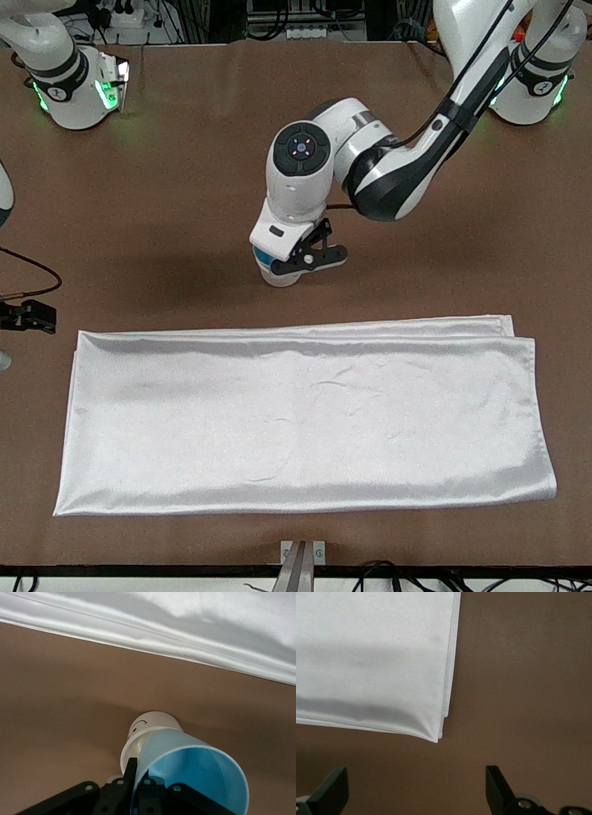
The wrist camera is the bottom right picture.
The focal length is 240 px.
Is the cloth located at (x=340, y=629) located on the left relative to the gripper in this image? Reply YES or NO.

YES

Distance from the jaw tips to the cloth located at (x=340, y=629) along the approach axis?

Roughly 8.9 in

